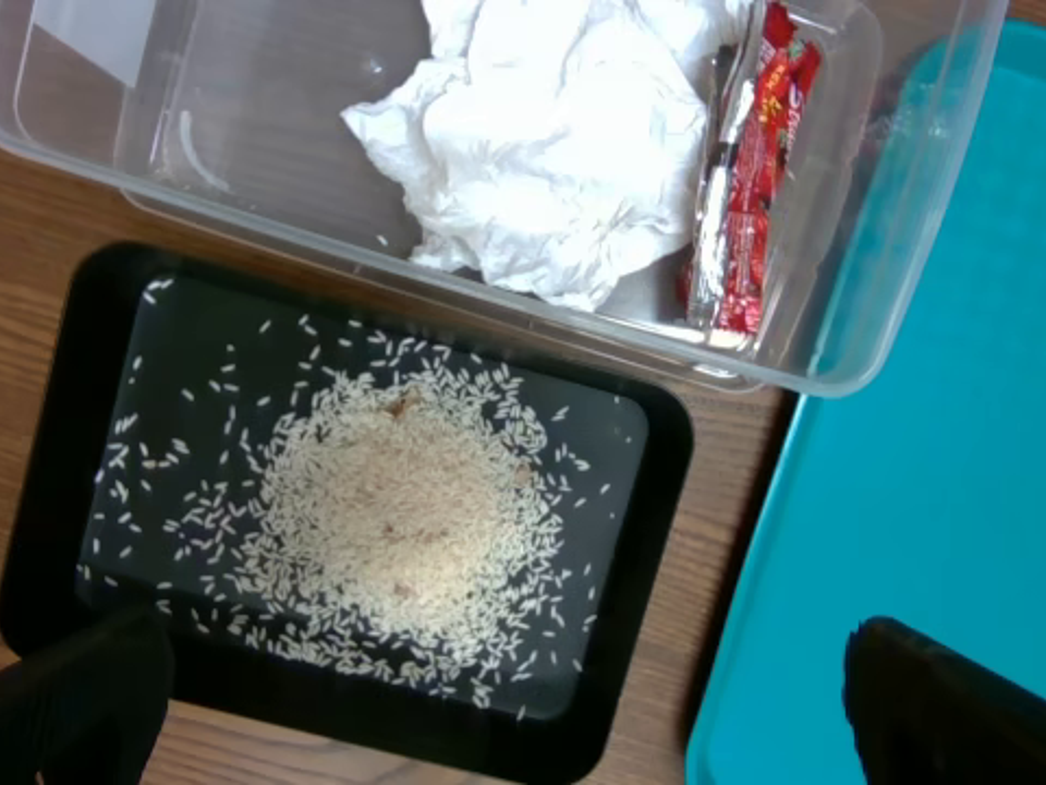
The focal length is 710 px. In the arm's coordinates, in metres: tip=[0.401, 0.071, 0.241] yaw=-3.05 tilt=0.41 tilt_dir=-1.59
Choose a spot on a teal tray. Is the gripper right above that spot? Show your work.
Teal tray: pixel (986, 511)
Where the gripper would land: (486, 440)
Gap right in the picture ≈ 0.248 m
Gap up in the picture ≈ -0.035 m
Picture right, in the arm's axes = (cos(yaw), sin(yaw)) = (cos(-3.05), sin(-3.05)) = (-0.996, -0.091)
Picture up, in the arm's axes = (-sin(yaw), cos(yaw)) = (0.091, -0.996)
Move = gap right × picture right + gap up × picture up = 0.248 × (-0.996, -0.091) + (-0.035) × (0.091, -0.996) = (-0.250, 0.012) m
Target = tip + move = (0.401, 0.071) + (-0.250, 0.012) = (0.151, 0.083) m
Length of the move = √((-0.250)² + 0.012²) = 0.250 m
Lined up (within 0.02 m)? 0.250 ≥ 0.02, so no
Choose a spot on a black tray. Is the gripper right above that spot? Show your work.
Black tray: pixel (188, 325)
Where the gripper would land: (486, 440)
Gap right in the picture ≈ -0.139 m
Gap up in the picture ≈ 0.053 m
Picture right, in the arm's axes = (cos(yaw), sin(yaw)) = (cos(-3.05), sin(-3.05)) = (-0.996, -0.091)
Picture up, in the arm's axes = (-sin(yaw), cos(yaw)) = (0.091, -0.996)
Move = gap right × picture right + gap up × picture up = -0.139 × (-0.996, -0.091) + 0.053 × (0.091, -0.996) = (0.143, -0.040) m
Target = tip + move = (0.401, 0.071) + (0.143, -0.040) = (0.544, 0.031) m
Length of the move = √(0.143² + (-0.040)²) = 0.148 m
Lined up (within 0.02 m)? 0.148 ≥ 0.02, so no
